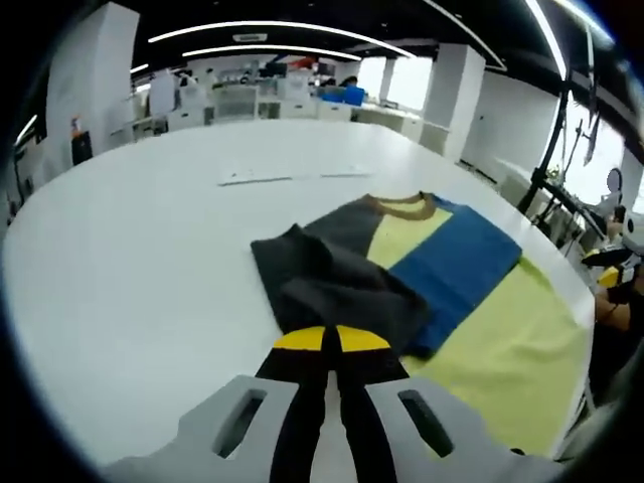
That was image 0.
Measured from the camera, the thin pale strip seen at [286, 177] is 345 mm away.
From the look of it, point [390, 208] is 299 mm from the camera.
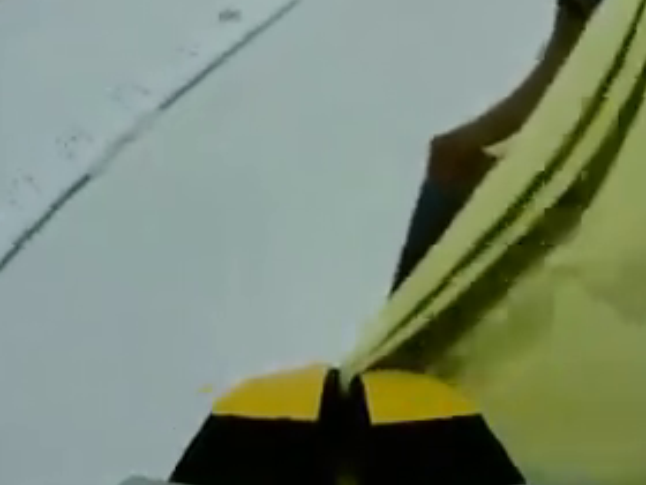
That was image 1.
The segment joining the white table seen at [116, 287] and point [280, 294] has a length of 72 mm.
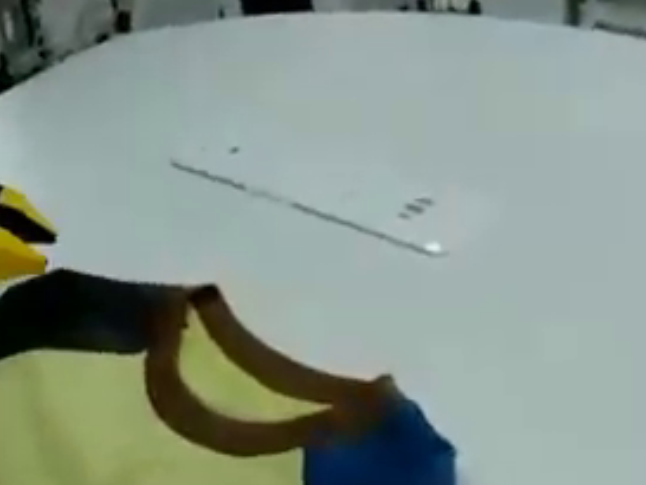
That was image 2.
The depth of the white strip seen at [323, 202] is 338 mm.
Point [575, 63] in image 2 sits 507 mm from the camera.
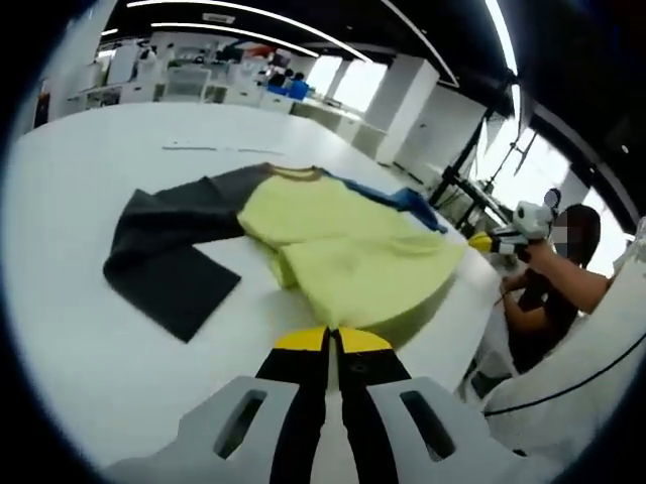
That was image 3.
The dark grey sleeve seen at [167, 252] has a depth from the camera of 170 mm.
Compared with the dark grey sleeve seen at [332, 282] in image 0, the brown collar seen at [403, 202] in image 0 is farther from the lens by 152 mm.
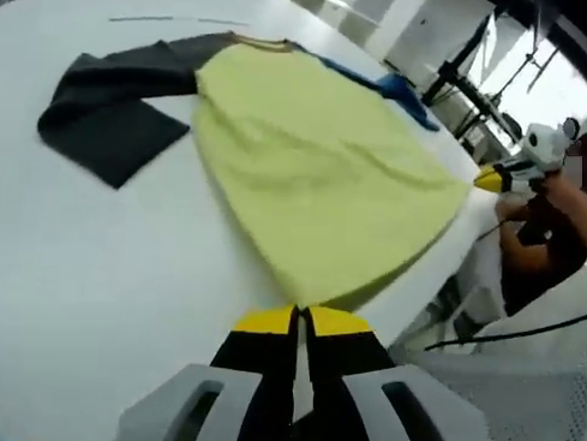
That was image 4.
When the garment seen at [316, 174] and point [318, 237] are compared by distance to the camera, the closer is point [318, 237].
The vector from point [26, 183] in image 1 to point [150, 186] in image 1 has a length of 97 mm.
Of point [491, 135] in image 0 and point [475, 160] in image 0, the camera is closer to point [491, 135] in image 0.
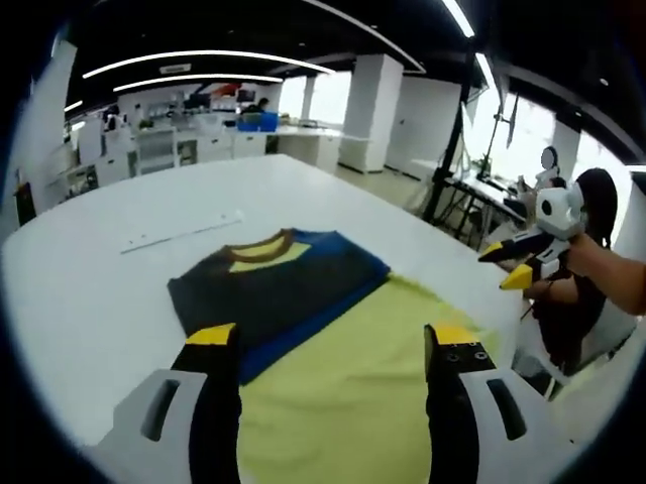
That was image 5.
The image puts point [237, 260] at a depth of 318 mm.
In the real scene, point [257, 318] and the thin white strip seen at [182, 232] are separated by 265 mm, point to point.
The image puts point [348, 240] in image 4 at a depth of 200 mm.
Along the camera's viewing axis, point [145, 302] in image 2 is 276 mm out.
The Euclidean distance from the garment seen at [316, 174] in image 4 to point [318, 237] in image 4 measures 63 mm.
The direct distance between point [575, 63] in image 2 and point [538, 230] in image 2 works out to 358 mm.
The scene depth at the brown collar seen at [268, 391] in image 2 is 209 mm.
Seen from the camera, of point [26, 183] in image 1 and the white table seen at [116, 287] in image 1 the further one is point [26, 183] in image 1.
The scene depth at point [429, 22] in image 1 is 225 mm.
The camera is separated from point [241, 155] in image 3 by 392 mm.
